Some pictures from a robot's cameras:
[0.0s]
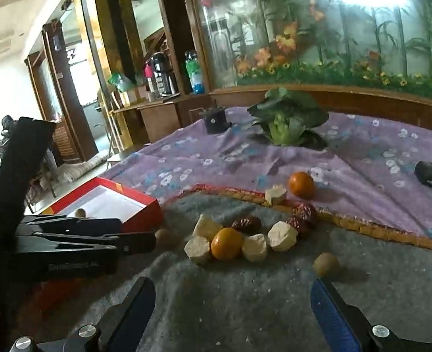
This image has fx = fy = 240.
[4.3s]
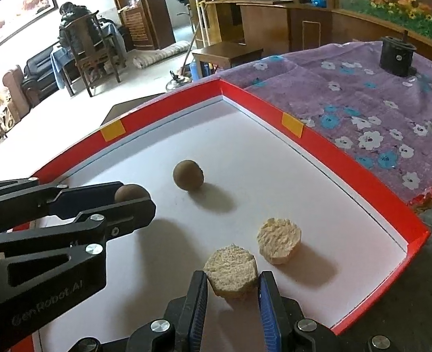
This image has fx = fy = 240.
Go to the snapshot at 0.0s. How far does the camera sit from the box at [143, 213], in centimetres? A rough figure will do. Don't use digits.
thirty centimetres
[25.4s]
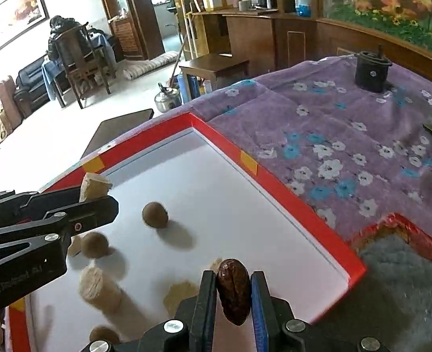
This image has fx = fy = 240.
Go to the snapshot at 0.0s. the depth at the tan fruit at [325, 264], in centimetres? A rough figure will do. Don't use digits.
eighteen centimetres
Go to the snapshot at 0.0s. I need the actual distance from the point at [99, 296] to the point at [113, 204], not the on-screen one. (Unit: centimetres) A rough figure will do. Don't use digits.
twenty centimetres
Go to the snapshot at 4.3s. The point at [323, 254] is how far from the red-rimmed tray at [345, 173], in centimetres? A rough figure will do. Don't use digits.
six centimetres
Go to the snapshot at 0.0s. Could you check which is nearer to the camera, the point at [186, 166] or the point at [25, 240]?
the point at [25, 240]
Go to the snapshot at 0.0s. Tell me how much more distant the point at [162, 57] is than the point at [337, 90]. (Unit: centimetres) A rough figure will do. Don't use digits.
seventy-three centimetres
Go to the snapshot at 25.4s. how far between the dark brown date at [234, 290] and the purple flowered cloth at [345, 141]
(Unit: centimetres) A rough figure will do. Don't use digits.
twenty-three centimetres
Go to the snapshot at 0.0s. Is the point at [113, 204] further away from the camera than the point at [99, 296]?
yes
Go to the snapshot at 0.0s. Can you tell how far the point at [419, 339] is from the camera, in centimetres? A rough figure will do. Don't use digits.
ten centimetres
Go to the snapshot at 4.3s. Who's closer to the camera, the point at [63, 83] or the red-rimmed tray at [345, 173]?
the red-rimmed tray at [345, 173]
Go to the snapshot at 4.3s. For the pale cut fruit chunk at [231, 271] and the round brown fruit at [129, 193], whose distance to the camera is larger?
the round brown fruit
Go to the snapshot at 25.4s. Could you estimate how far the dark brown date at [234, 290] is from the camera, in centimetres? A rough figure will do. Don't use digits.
ten centimetres
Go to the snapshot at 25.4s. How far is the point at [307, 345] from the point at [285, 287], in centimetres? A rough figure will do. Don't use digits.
nine centimetres
